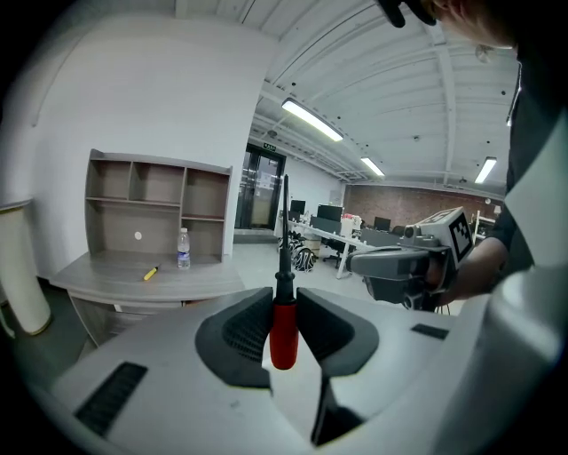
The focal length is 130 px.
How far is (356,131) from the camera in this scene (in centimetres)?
218.7

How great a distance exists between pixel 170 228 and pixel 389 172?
17.595 ft

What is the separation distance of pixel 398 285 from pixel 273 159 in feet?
13.27

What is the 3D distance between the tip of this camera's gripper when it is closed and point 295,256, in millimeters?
2483

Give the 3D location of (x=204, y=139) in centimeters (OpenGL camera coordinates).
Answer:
(-49.8, 53.8, -67.0)

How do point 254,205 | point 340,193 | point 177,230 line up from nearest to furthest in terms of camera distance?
point 177,230 → point 254,205 → point 340,193

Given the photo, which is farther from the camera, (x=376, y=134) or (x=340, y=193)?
(x=340, y=193)

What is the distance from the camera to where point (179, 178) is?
0.65 m

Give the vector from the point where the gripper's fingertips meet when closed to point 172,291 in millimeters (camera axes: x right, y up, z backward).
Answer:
(-475, -218, -317)

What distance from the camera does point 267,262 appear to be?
249.5cm

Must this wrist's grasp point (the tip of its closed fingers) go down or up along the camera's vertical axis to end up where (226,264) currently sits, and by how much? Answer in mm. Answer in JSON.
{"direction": "down", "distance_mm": 185}

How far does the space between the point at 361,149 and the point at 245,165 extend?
3024 mm

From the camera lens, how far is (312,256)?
7.813 ft

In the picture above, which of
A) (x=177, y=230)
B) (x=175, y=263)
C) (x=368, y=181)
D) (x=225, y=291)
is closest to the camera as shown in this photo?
(x=225, y=291)

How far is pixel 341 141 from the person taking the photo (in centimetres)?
244.7

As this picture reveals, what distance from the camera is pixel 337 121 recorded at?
2.02 m

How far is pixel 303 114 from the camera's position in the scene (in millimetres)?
1494

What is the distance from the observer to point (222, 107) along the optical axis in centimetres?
66.4

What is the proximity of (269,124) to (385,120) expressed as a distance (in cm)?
212.2

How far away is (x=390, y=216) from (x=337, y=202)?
2.01 metres

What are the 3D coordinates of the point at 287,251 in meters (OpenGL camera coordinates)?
(0.002, -0.022, -0.109)

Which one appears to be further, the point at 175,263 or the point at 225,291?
the point at 175,263

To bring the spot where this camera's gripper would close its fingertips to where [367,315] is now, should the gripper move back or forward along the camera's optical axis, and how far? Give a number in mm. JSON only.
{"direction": "back", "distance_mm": 57}

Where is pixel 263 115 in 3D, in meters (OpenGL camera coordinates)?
(-0.420, 2.113, -2.130)

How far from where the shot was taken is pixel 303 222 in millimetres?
3233

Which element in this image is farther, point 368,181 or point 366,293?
point 368,181

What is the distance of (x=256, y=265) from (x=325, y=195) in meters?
3.71
